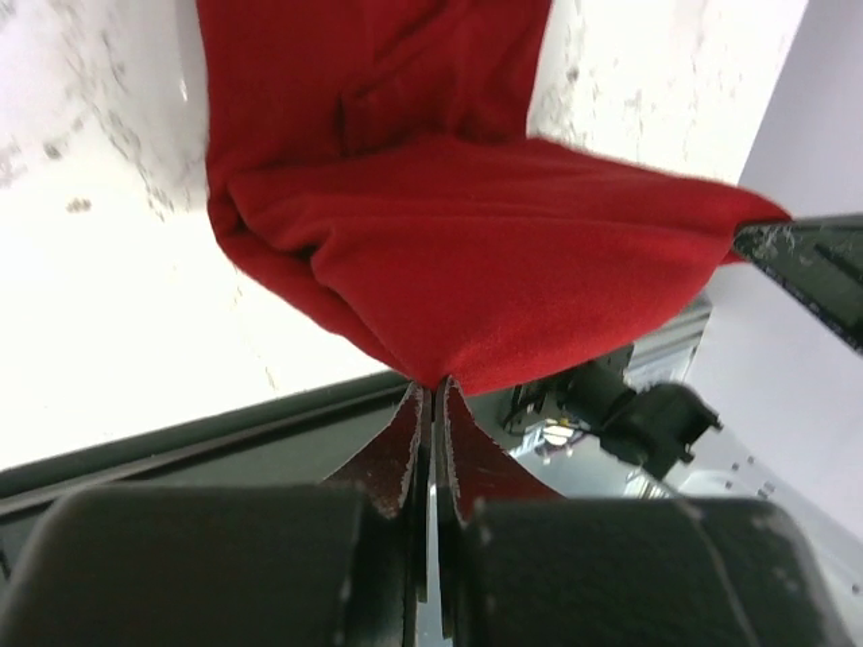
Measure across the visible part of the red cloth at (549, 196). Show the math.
Physical size ≈ 27.4 cm
Edge pixels: (211, 196), (758, 196)
Size in the image = 758 - 211 = 547 px
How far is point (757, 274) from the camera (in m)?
0.71
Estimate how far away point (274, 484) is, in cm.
39.5
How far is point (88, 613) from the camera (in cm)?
2.9
